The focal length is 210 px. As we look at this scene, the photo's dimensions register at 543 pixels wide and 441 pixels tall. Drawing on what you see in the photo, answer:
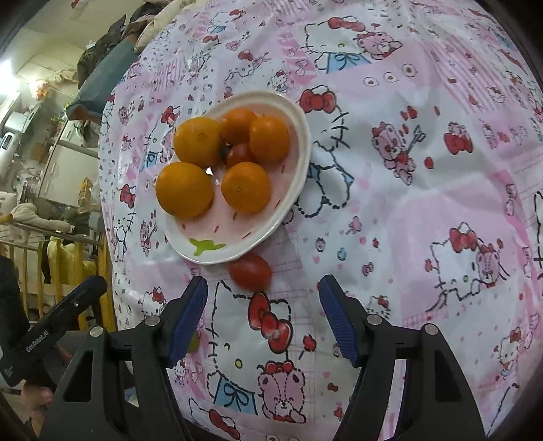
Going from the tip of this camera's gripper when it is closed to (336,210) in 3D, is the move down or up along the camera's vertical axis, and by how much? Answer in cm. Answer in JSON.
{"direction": "up", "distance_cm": 4.8}

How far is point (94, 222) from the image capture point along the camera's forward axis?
4.866ft

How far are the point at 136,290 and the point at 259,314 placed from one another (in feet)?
0.673

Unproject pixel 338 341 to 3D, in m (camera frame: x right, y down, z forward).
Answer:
(0.034, 0.052, 0.079)

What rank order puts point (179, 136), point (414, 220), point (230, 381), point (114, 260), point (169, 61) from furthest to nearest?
point (169, 61)
point (114, 260)
point (179, 136)
point (230, 381)
point (414, 220)

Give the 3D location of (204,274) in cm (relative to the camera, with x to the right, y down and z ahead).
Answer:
(-6.3, 5.1, 21.4)

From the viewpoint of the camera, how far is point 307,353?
0.140 m

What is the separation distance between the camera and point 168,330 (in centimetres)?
7.0

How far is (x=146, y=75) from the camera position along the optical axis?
1.217 ft

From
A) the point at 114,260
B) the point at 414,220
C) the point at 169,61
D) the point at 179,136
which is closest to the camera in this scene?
the point at 414,220

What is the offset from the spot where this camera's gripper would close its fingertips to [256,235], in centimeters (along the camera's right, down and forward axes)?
(-0.6, -2.9, 3.3)

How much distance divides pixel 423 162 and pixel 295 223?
12.0 cm

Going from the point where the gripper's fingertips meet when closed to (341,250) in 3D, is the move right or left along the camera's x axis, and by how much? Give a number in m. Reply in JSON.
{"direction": "right", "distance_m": 0.055}

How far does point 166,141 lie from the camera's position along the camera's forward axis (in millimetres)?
293

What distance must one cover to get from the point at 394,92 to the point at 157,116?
402 mm

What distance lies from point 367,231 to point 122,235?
347mm

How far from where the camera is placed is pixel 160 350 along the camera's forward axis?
0.201 feet

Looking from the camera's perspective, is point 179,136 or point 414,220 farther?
point 179,136

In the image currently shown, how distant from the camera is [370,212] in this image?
0.138 metres

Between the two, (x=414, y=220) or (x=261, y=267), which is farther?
(x=261, y=267)

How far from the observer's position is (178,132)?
20.7cm

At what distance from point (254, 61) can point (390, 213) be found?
27.3cm

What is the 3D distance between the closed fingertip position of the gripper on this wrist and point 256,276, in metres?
0.035

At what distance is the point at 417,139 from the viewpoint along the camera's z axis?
0.414ft

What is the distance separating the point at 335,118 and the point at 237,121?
0.097m

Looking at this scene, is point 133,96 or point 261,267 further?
point 133,96

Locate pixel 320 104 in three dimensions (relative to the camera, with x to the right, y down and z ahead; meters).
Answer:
(0.054, -0.115, 0.169)
